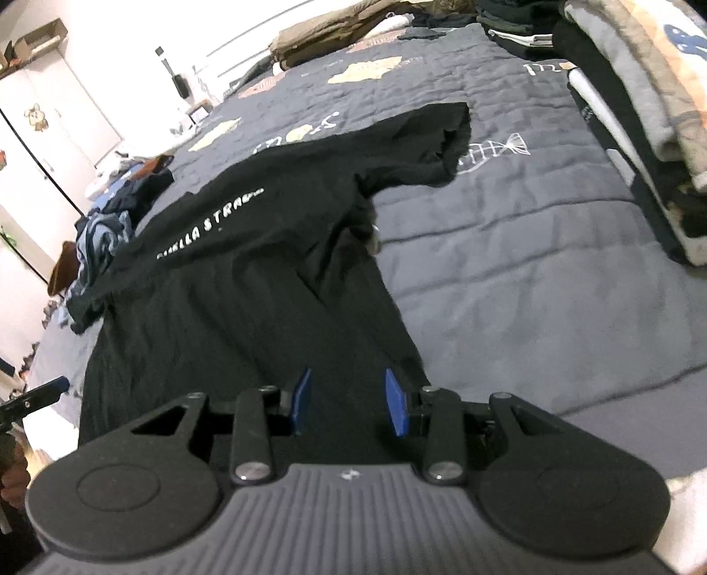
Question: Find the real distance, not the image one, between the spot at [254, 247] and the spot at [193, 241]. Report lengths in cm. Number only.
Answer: 19.9

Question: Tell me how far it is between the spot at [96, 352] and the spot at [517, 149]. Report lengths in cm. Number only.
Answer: 63.3

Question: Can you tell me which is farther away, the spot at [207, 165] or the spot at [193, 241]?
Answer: spot at [207, 165]

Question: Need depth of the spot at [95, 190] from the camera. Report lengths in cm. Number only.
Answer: 106.5

